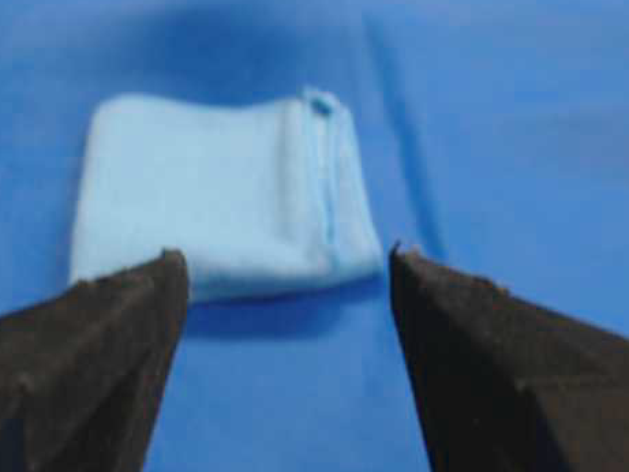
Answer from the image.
estimated depth of the towel located at (217, 197) (cm):
45.8
distance camera to the point at (581, 167) (cm):
48.4
the point at (356, 369) range from camera (cm):
39.4
the point at (329, 120) z distance from camera (cm):
49.5
range to the point at (92, 369) (cm):
10.9
range the towel located at (217, 197) to the point at (618, 217) (cm):
21.0
d(the point at (92, 369), the point at (356, 369)) (cm):
29.2
